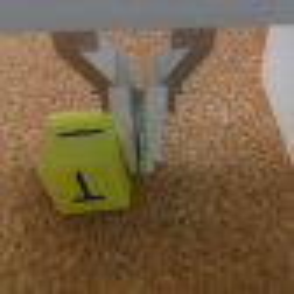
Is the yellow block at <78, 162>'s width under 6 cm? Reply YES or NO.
YES.
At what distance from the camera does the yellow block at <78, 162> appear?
Around 147 mm.
